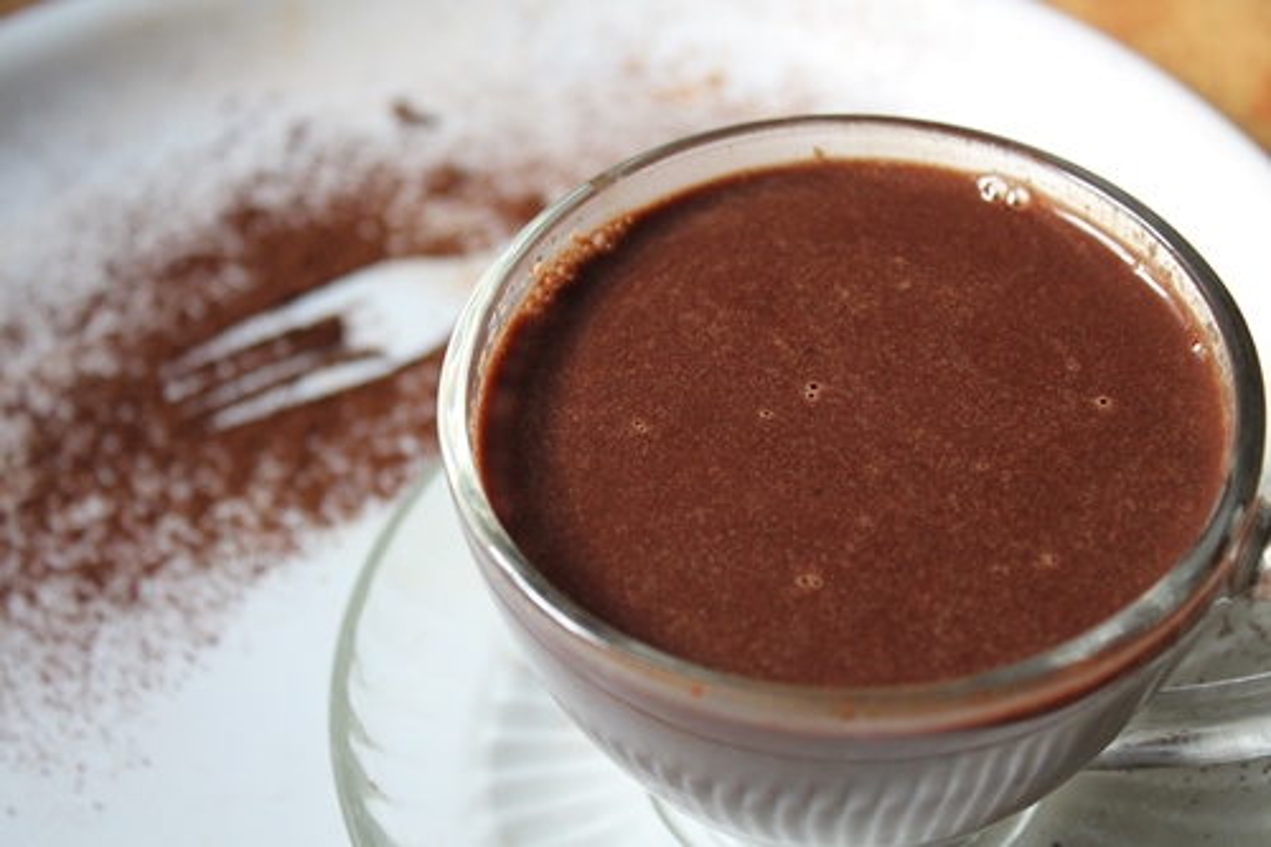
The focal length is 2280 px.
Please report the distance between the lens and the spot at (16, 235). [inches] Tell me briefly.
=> Measured from the camera, the spot at (16, 235) is 14.1 in away.
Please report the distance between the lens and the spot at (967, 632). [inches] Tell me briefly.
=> Measured from the camera, the spot at (967, 632) is 8.9 in away.
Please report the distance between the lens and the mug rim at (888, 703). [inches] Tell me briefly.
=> Measured from the camera, the mug rim at (888, 703) is 8.4 in away.
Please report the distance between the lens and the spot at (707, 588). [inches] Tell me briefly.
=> Measured from the camera, the spot at (707, 588) is 9.1 in away.
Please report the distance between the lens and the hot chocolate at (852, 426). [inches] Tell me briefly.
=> Measured from the camera, the hot chocolate at (852, 426) is 9.7 in away.
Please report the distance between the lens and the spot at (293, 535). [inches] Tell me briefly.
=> Measured from the camera, the spot at (293, 535) is 12.2 in away.
